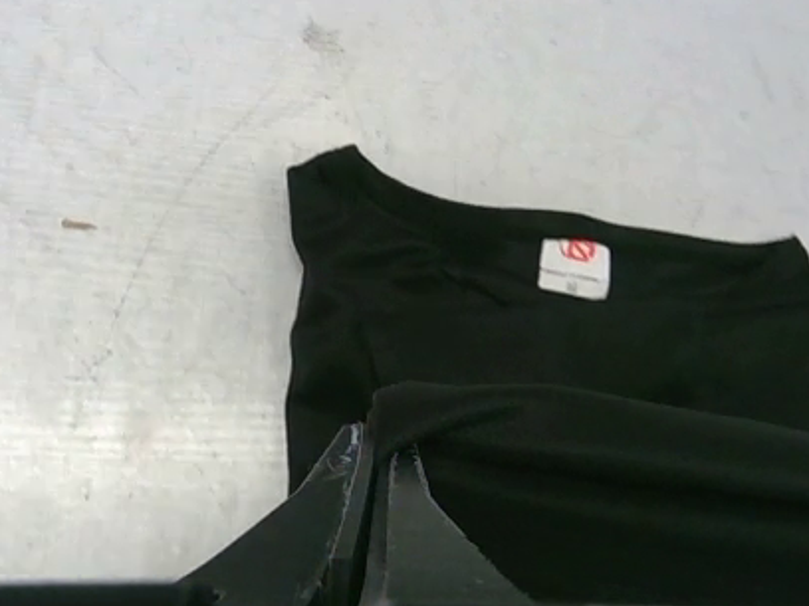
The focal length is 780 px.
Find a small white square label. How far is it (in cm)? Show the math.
Location: (572, 268)
Endpoints: (539, 265), (608, 272)
Size in pixels = √((608 - 539)² + (272 - 265)²) = 69 px
True size ≈ 3.1 cm
Distance = focal length · true size / size in pixels = 780 · 3.1 / 69 = 35.0 cm
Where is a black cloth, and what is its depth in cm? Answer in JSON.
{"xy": [421, 282], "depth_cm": 31.9}
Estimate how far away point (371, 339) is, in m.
0.307
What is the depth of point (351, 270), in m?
0.312
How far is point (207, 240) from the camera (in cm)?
30.7
